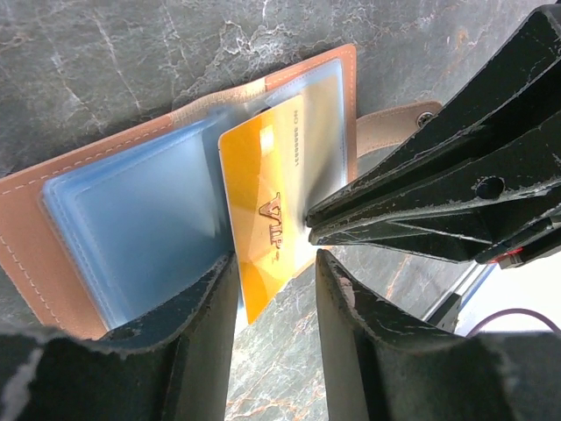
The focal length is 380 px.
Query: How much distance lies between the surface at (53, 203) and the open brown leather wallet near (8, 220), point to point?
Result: about 11mm
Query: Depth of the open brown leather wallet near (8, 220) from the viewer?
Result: about 99mm
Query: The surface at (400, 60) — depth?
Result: about 218mm
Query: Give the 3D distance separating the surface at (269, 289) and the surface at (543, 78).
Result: about 129mm
